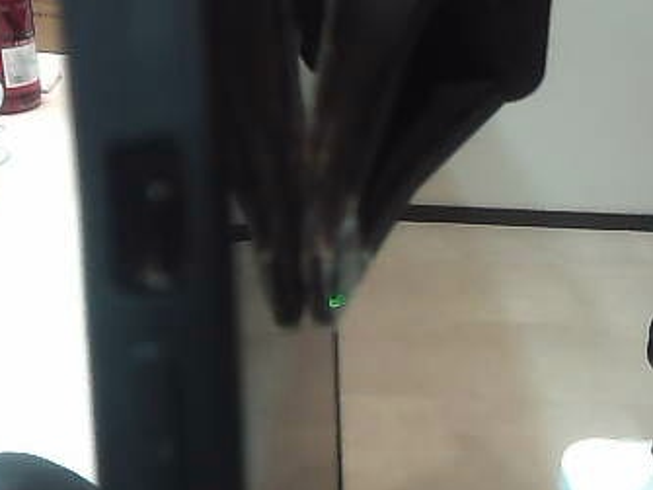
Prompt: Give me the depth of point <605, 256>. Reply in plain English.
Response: 2.36m from the camera.

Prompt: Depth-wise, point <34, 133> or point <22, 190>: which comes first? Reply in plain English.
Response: That would be point <22, 190>.

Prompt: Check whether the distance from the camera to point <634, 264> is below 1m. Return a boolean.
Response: False

